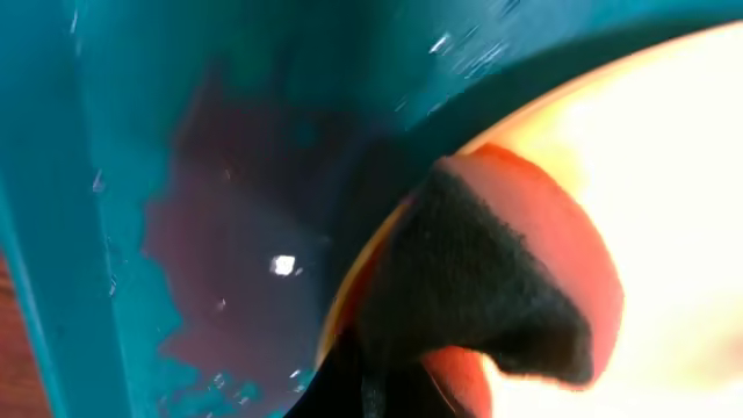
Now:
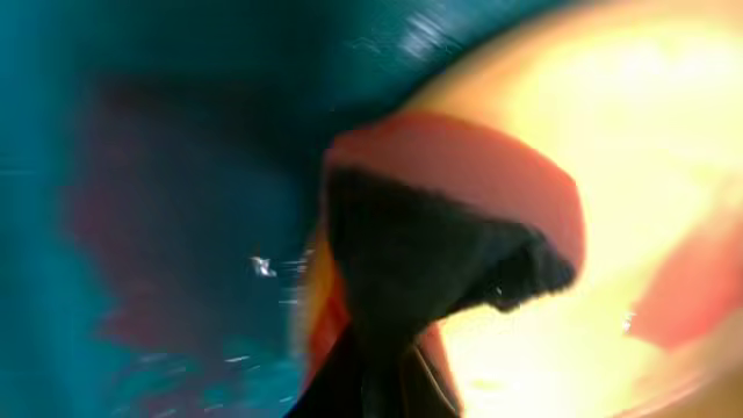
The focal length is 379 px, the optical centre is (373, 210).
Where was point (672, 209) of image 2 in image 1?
out of view
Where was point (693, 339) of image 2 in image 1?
out of view
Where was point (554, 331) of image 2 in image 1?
[658, 395]
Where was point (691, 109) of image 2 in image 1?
out of view
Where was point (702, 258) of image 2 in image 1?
out of view
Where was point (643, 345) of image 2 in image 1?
out of view
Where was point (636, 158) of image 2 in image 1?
out of view
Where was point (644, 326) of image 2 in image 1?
out of view
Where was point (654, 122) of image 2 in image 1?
out of view
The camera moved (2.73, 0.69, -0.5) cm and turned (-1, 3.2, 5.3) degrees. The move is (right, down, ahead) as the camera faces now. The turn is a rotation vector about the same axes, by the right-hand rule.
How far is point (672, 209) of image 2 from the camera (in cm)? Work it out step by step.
In image 1: out of view, so can't triangulate
Depth by eye ≈ 11.4 cm
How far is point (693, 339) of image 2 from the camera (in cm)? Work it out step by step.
In image 1: out of view, so can't triangulate
Depth by eye ≈ 14.1 cm
